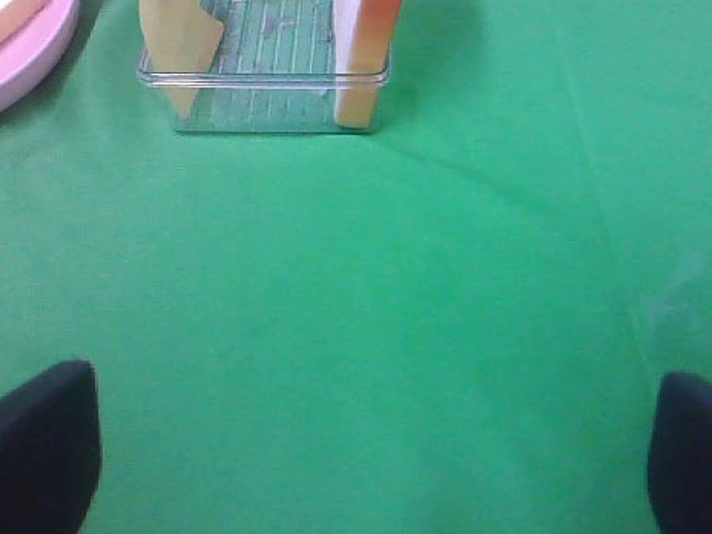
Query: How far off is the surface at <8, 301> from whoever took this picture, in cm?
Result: Maybe 38.0 cm.
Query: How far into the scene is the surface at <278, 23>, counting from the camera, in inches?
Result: It's 18.8 in away.
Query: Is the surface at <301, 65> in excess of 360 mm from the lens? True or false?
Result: true
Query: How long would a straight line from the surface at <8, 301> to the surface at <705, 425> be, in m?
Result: Just about 0.349 m.
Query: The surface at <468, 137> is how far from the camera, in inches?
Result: Roughly 16.7 in from the viewpoint.
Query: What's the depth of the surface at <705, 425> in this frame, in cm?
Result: 10.5 cm.
